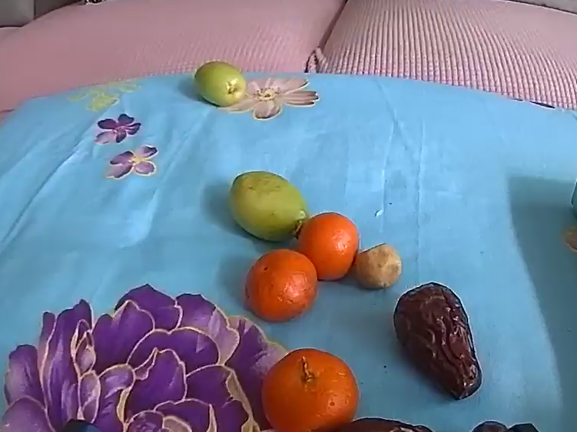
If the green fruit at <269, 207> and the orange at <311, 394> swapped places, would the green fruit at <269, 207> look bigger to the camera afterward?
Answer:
yes
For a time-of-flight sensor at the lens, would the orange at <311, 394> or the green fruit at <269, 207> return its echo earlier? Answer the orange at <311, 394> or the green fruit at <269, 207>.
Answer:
the orange
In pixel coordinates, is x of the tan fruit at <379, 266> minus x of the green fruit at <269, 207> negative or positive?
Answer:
positive
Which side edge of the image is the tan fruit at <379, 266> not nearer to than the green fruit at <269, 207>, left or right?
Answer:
left
